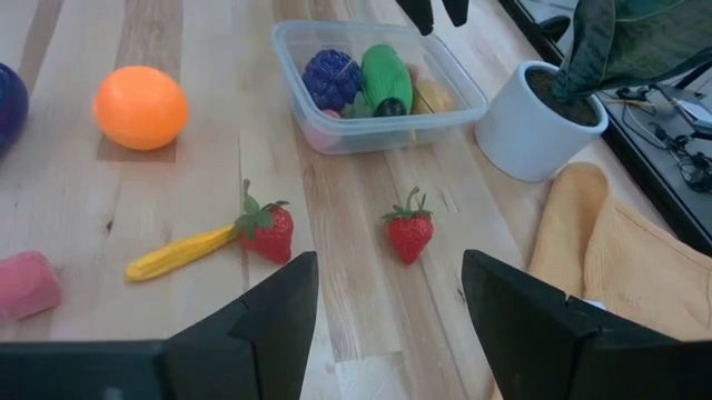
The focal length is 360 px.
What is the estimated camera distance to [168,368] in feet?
0.118

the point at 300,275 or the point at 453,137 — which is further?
the point at 453,137

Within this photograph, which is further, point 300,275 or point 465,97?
point 465,97

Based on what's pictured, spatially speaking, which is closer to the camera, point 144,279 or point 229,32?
point 144,279

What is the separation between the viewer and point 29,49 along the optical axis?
0.265m

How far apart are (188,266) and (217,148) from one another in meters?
0.095

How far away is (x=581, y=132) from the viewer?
1.010 ft

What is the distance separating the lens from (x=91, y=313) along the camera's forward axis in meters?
0.184

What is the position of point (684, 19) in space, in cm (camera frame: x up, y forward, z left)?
(11.0, 21.7, -19.7)

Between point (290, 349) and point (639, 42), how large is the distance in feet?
0.986

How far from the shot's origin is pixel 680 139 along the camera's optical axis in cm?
261.7

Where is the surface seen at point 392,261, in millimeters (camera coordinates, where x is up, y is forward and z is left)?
(-43, 259, -25)

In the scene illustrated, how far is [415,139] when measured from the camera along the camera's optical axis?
32.6cm

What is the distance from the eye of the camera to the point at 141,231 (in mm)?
216

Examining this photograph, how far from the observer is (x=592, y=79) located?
293mm

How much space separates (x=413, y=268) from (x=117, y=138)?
8.44 inches

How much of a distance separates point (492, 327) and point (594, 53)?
0.919ft
